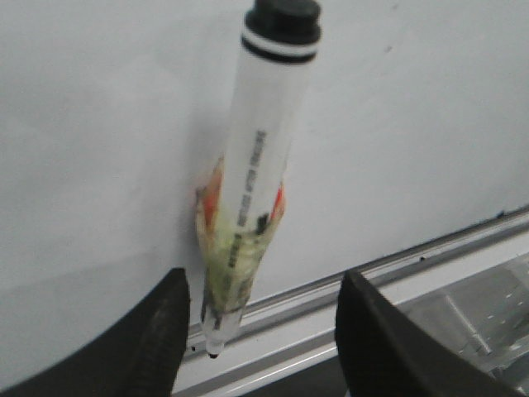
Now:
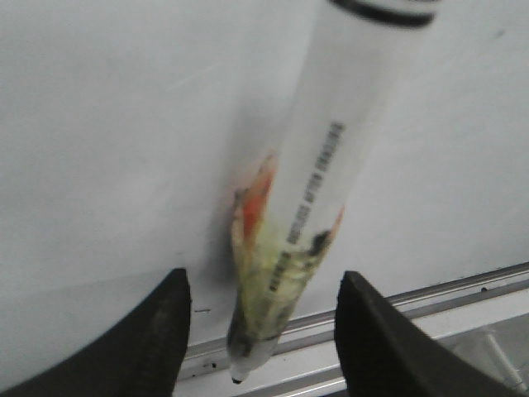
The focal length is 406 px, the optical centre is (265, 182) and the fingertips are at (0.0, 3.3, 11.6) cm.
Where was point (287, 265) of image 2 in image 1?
[240, 244]
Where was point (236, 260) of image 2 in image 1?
[202, 246]
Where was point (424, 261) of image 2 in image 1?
[365, 238]
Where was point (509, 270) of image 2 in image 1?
[441, 240]
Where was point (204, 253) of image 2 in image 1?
[176, 245]
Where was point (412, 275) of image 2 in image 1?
[356, 251]
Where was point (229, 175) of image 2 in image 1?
[189, 177]
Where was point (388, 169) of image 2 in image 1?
[320, 162]
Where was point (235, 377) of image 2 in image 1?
[211, 352]
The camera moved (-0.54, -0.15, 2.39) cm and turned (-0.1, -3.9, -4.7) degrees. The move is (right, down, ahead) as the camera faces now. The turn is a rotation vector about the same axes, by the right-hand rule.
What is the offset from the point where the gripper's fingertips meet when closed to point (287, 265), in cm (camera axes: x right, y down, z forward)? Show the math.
Same point in image 1: (240, 244)
Lens distortion: small
Corrected for the turn = (240, 244) rotated by (0.1, 3.9, 4.7) degrees = (263, 242)
Shift in x = 263 - 287 = -24 px
Pixels from centre = 263 - 265 = -2 px
Depth = (focal length * move right - pixels from centre * move ahead) / shift = (406 * (-0.54) - (-2) * 2.39) / (-24) = (-219.24 - (-4.78)) / (-24) = -214.46 / (-24) = 8.9 cm
Right of the camera = (x - centre x) * depth / focal length = (287 - 265) * 8.9 / 406 = 0.5 cm
Down from the camera = (y - centre y) * depth / focal length = (265 - 182) * 8.9 / 406 = 1.8 cm
From the fingertips = (right, down, depth) - fingertips = (0.5, 1.8, 8.9) - (0.0, 3.3, 11.6) = (0.5, -1.5, -2.7) cm
Between the fingers? no
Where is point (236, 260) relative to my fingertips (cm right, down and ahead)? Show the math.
Same point in image 1: (202, 246)
Lens distortion: small
Corrected for the turn = (202, 246) rotated by (0.1, 3.9, 4.7) degrees = (225, 241)
Shift in y = 241 - 260 = -19 px
Pixels from centre = 241 - 182 = 59 px
Depth = (focal length * move down - pixels from centre * move ahead) / shift = (406 * (-0.15) - 59 * 2.39) / (-19) = (-60.9 - 141.01) / (-19) = -201.91 / (-19) = 10.6 cm
Right of the camera = (x - centre x) * depth / focal length = (236 - 265) * 10.6 / 406 = -0.8 cm
Down from the camera = (y - centre y) * depth / focal length = (260 - 182) * 10.6 / 406 = 2.0 cm
From the fingertips = (right, down, depth) - fingertips = (-0.8, 2.0, 10.6) - (0.0, 3.3, 11.6) = (-0.8, -1.3, -1.0) cm
Between the fingers? maybe
